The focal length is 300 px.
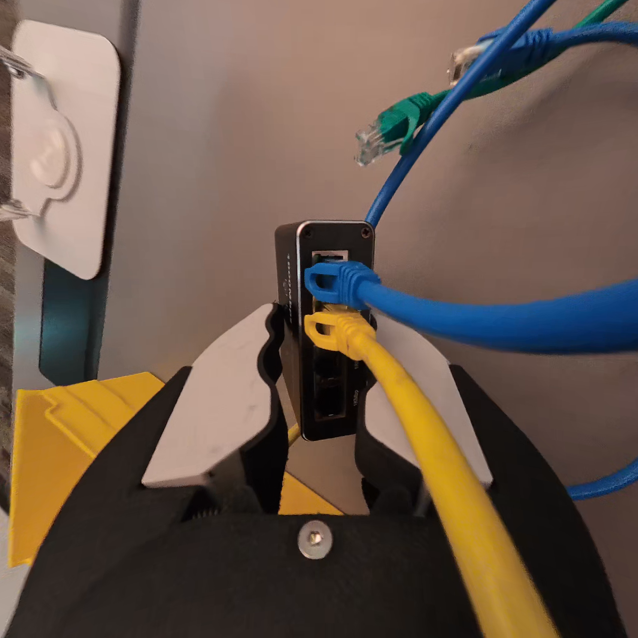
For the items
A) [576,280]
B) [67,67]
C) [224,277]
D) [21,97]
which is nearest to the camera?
[576,280]

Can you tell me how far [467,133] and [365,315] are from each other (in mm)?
153

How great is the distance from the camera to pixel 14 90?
340 millimetres

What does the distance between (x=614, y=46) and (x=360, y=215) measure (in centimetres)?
14.4

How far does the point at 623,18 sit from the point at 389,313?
207 mm

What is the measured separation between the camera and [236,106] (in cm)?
23.8

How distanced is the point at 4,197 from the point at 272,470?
2523mm

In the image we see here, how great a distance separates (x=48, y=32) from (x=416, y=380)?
468mm

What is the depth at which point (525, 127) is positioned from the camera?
166 millimetres

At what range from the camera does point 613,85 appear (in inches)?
5.90

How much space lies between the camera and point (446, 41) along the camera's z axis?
176 mm

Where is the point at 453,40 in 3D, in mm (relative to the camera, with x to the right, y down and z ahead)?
(76, -157, 175)

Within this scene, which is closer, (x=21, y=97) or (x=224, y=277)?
(x=224, y=277)

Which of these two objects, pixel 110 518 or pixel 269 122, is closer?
pixel 110 518

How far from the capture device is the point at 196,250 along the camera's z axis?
10.82 inches

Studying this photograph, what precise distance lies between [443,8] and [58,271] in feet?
1.443

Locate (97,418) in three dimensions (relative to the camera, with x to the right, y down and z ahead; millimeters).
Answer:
(-172, 78, 235)

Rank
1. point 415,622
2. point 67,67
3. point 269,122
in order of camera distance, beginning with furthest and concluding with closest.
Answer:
point 67,67
point 269,122
point 415,622

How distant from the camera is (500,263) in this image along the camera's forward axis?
179 millimetres

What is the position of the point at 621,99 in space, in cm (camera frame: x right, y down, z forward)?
(14.9, -10.7, 14.9)

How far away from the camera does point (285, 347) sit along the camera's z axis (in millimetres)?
135

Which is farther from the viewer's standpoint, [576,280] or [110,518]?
[576,280]

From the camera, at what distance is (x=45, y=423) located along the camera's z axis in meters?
0.255
